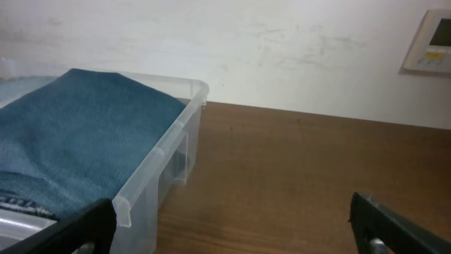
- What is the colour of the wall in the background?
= White
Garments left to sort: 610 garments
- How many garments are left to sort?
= There are 610 garments left to sort.
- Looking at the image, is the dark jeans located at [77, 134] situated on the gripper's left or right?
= left
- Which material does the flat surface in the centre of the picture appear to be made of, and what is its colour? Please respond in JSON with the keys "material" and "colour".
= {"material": "wood", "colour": "brown"}
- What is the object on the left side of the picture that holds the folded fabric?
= A clear plastic bin
